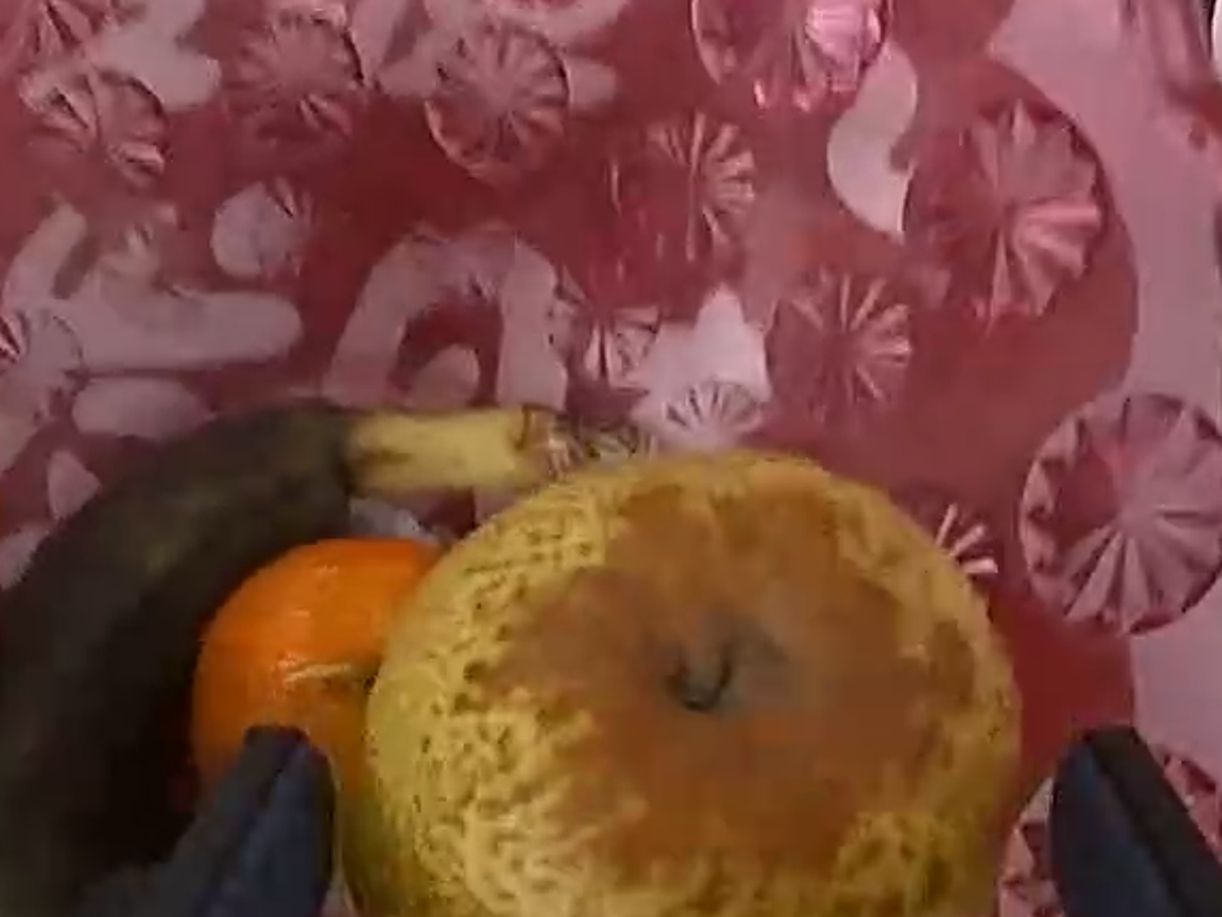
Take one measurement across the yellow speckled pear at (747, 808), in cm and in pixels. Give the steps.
True size ≈ 5.8 cm
Edge pixels: (369, 714), (995, 870)
Apparent size = √((995 − 369)² + (870 − 714)²) = 645 px
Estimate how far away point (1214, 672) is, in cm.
13.2
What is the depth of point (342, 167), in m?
0.208
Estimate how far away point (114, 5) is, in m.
0.190
